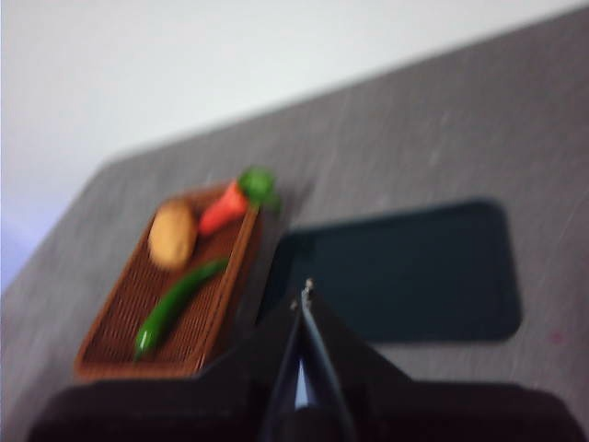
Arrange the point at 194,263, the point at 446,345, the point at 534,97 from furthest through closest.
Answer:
1. the point at 194,263
2. the point at 534,97
3. the point at 446,345

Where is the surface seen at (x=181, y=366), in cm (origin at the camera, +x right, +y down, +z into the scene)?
(-11.9, 14.6, 41.3)

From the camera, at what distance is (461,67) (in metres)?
0.625

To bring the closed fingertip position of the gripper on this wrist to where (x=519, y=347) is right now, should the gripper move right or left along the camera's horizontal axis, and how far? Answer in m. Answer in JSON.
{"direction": "right", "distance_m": 0.175}

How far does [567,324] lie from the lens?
332mm

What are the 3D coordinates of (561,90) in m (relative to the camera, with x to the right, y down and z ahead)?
(0.311, -0.155, 0.499)

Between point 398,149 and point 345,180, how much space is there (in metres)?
0.083

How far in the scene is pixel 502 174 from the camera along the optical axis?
45.8cm

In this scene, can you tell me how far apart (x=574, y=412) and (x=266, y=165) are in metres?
0.527

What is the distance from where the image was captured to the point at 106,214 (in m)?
0.853

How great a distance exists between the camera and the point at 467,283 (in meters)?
0.391

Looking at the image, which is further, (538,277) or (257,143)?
(257,143)

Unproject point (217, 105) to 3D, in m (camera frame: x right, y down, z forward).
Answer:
(-0.173, -0.234, 0.852)

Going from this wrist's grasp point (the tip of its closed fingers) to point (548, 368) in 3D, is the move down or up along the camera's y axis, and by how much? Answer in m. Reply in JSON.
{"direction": "down", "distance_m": 0.084}

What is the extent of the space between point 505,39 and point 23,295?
0.939 metres

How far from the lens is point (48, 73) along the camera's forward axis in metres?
0.854

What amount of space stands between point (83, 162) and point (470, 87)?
91.5 centimetres

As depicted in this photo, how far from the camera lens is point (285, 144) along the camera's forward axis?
28.08 inches

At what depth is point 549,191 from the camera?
0.417 metres

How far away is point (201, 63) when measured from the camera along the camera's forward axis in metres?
0.783

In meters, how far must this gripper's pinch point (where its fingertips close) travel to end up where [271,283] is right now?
0.388

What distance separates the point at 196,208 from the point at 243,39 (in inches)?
12.83

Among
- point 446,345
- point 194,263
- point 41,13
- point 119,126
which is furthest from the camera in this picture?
point 119,126

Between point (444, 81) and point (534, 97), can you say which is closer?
point (534, 97)

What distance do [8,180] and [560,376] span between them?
4.308ft

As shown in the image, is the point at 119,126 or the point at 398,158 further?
the point at 119,126

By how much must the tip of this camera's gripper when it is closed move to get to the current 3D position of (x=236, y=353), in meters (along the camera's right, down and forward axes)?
(-0.015, -0.001, -0.034)
